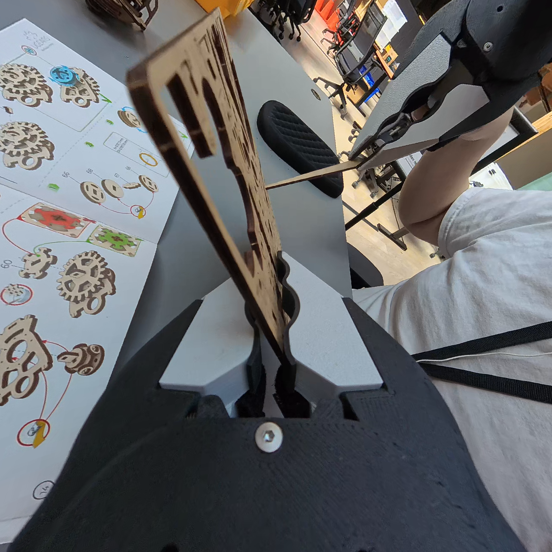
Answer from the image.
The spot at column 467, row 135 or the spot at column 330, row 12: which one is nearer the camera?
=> The spot at column 467, row 135.
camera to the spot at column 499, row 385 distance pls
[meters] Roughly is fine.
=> 0.22 m.
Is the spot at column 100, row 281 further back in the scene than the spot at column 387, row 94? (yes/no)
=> No.
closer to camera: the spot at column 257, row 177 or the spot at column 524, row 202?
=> The spot at column 257, row 177.
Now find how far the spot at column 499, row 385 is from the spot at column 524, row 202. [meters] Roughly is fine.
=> 0.25 m.
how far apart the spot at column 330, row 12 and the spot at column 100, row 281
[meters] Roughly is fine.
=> 6.69 m.
